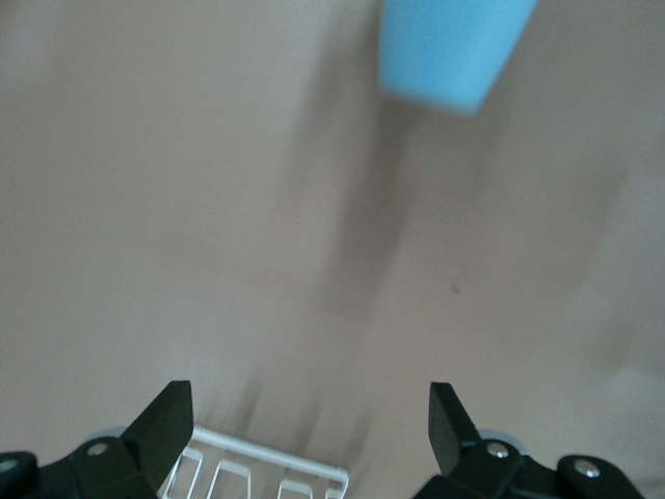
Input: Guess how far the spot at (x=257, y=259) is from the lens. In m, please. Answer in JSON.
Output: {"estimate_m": 0.513}
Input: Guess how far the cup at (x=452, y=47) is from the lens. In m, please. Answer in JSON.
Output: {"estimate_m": 0.274}
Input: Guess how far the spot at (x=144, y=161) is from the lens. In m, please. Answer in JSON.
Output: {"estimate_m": 0.487}
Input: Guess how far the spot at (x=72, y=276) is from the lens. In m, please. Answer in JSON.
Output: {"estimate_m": 0.493}
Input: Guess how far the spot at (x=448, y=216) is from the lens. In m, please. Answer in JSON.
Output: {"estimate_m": 0.530}
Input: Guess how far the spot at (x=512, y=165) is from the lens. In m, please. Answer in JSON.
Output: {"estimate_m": 0.531}
